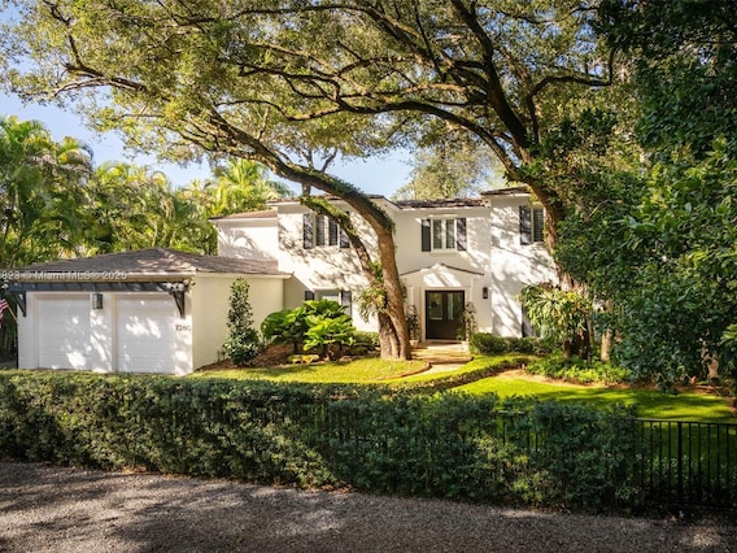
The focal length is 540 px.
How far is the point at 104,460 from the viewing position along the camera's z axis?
8105mm

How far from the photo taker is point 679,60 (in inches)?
246

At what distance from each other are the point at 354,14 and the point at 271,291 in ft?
41.1

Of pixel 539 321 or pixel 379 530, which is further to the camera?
pixel 539 321

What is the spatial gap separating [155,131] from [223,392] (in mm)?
9936

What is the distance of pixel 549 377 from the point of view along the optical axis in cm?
1503

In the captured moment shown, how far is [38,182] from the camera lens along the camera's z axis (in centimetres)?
1854

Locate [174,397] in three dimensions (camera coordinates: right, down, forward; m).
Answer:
(-2.78, 1.74, 7.75)

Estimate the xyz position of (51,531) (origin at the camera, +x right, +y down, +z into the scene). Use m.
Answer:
(-3.48, 2.80, 5.95)

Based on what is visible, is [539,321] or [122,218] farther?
[122,218]

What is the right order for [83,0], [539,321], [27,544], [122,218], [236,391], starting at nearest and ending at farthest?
[27,544] → [236,391] → [83,0] → [539,321] → [122,218]

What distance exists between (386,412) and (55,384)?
5325 millimetres

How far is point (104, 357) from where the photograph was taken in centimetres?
1788

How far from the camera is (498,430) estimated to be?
652cm

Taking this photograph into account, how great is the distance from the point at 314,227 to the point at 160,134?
9.13 meters

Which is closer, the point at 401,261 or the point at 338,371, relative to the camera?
the point at 338,371

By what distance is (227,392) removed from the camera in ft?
24.8

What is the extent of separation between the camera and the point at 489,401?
669cm

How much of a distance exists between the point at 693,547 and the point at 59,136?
2539 cm

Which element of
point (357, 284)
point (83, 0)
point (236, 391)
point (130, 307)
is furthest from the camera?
point (357, 284)

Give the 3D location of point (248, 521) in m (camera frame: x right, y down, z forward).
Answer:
(-1.35, 2.74, 6.06)

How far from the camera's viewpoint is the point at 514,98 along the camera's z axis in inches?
604

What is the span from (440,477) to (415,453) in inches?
16.0
